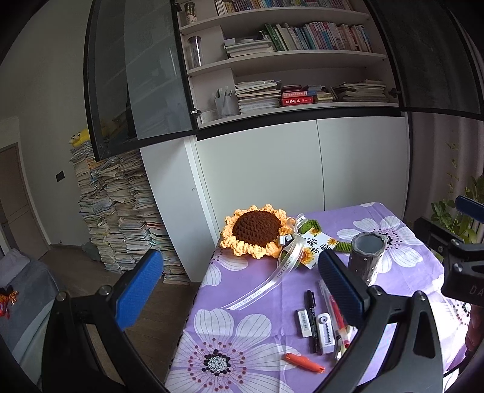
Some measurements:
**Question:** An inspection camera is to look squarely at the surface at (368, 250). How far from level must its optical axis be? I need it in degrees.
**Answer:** 81

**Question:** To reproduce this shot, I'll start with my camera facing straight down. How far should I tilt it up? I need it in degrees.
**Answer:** 70

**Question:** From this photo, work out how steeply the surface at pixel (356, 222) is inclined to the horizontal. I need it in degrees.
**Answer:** 0

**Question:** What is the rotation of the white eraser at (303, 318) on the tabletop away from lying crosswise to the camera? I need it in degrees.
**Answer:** 87

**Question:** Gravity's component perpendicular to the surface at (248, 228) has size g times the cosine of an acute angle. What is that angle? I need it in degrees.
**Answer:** 36

